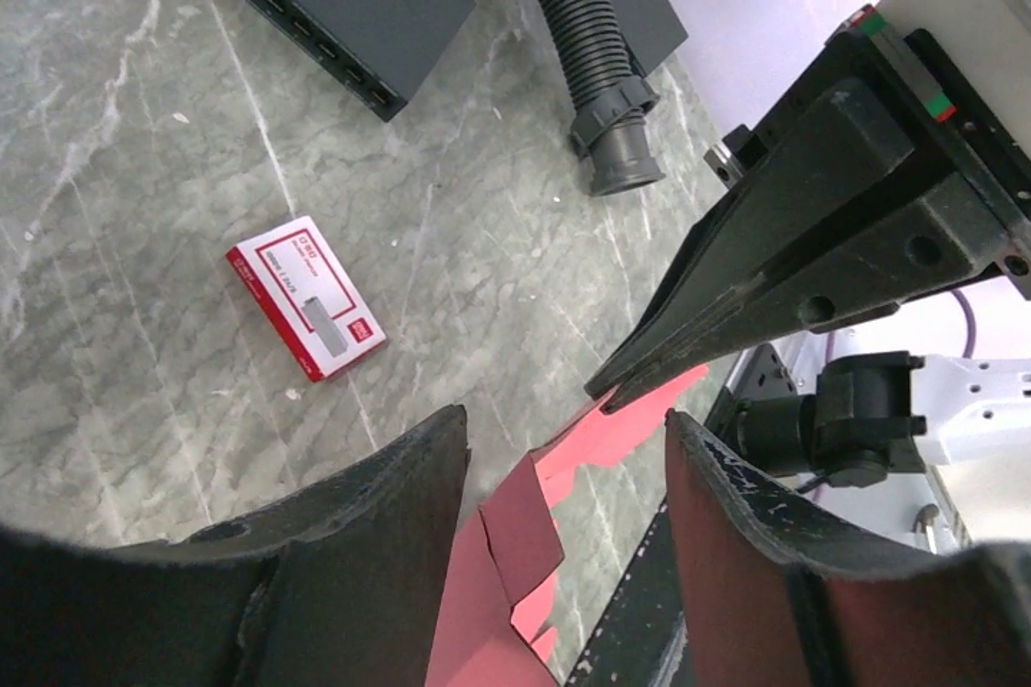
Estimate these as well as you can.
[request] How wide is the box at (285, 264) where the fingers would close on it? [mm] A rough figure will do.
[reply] 40 millimeters.
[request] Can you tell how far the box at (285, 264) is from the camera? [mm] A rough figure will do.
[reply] 275 millimeters.
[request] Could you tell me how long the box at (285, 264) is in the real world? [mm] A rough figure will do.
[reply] 68 millimeters.
